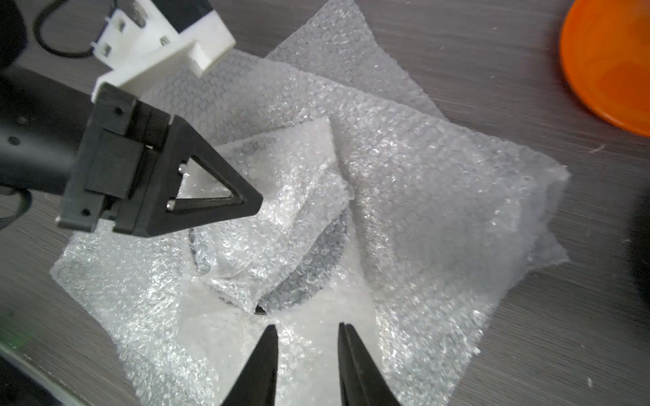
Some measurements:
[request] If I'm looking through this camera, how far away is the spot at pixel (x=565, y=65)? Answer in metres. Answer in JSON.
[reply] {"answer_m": 0.189}
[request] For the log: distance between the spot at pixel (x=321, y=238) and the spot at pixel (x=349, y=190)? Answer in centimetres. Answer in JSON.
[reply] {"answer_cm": 4.6}
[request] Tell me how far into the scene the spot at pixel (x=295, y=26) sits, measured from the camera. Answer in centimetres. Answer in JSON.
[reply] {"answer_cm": 25.8}
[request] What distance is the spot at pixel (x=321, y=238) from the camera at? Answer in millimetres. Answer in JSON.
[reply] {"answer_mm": 197}
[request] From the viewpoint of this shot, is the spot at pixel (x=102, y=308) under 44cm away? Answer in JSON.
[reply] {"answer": true}
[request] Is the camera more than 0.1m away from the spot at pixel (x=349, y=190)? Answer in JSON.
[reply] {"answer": true}
